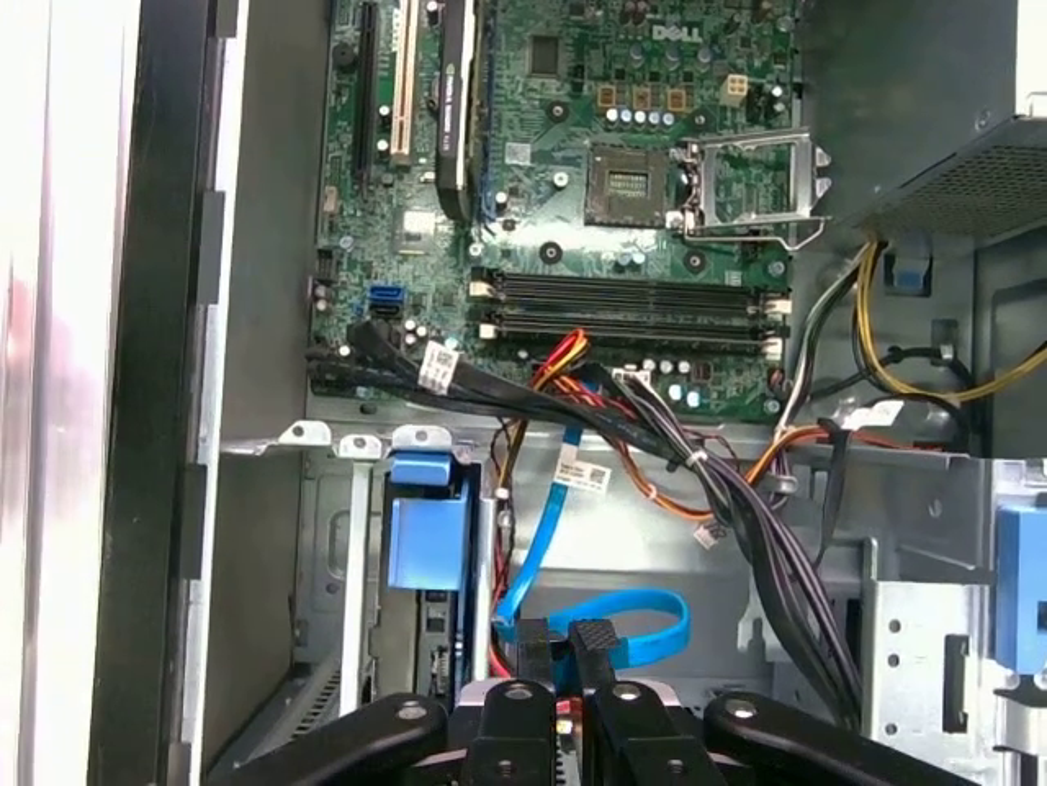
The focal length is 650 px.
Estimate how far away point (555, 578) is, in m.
0.34
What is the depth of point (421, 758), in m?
0.10
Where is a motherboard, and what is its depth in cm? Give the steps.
Position in the image: (550, 167)
Endpoints: (323, 177), (804, 214)
Apparent span = √((804 − 323)² + (214 − 177)²) = 482 px
True span ≈ 24.1 cm
Depth = focal length × true span / apparent span = 650 × 24.1 / 482 = 32.5 cm
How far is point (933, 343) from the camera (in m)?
0.35
